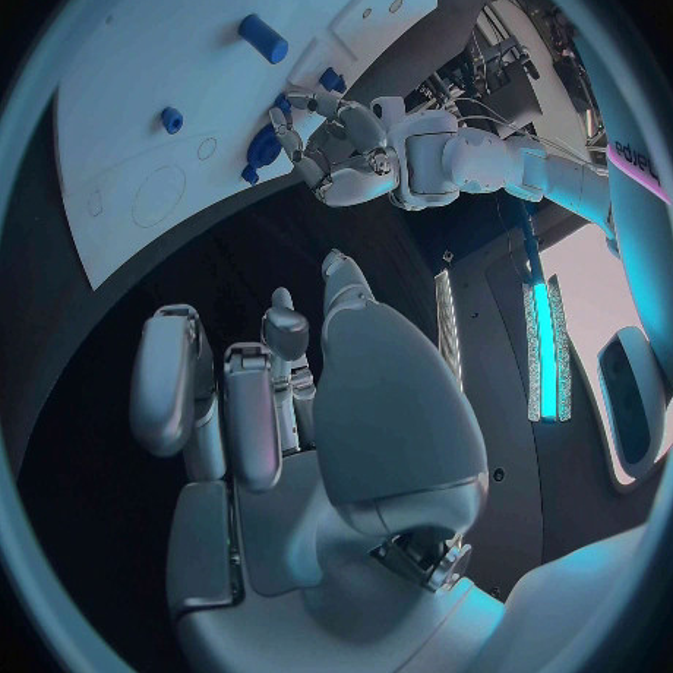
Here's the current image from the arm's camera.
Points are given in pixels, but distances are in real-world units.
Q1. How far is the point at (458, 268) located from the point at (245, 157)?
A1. 340 cm

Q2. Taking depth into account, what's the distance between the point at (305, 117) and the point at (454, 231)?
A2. 318 cm

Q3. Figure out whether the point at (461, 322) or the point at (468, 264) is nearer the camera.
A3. the point at (461, 322)

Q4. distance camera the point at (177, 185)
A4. 15 cm

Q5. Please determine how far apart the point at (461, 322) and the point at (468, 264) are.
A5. 100 cm

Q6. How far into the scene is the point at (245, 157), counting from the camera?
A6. 21 cm

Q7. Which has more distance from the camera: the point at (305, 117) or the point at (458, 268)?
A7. the point at (458, 268)

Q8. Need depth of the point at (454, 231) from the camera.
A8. 258 cm

